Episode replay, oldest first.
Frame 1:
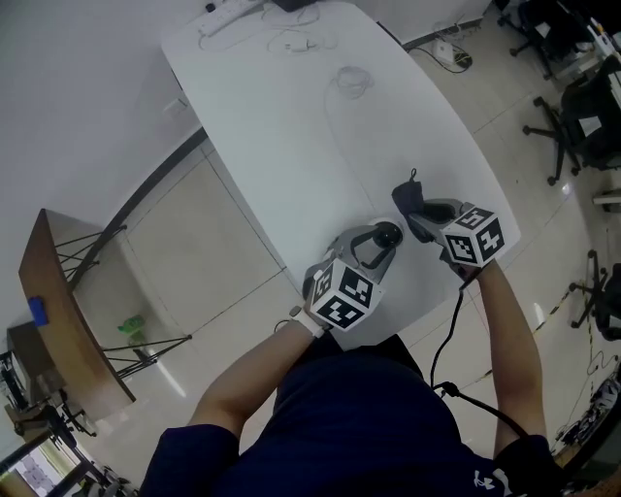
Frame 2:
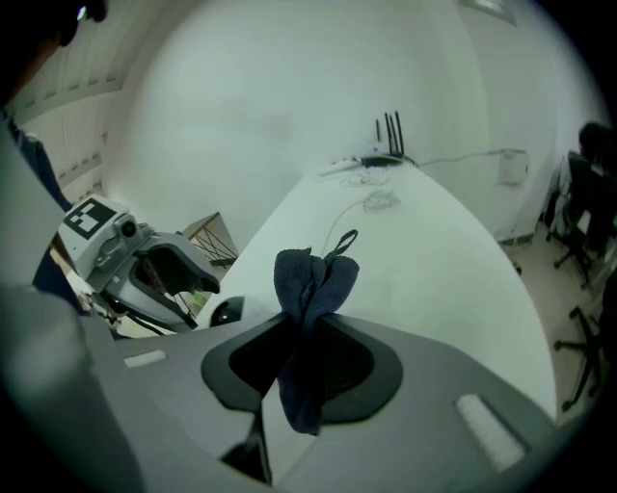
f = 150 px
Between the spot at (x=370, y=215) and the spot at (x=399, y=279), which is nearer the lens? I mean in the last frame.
the spot at (x=399, y=279)
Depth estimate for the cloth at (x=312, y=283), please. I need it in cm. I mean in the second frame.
10.7 centimetres
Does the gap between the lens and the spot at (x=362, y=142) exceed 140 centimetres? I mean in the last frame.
nope
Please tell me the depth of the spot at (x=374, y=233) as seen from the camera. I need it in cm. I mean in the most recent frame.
28.8 centimetres
